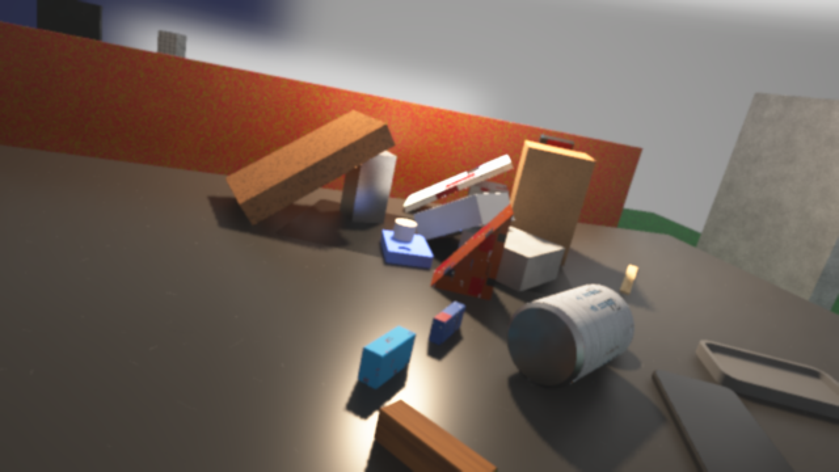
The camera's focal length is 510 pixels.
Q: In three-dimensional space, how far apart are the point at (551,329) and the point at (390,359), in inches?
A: 5.3 in
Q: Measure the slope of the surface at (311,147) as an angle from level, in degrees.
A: 35°
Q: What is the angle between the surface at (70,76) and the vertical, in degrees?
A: 0°
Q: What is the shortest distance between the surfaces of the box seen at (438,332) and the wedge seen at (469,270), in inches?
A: 3.3 in
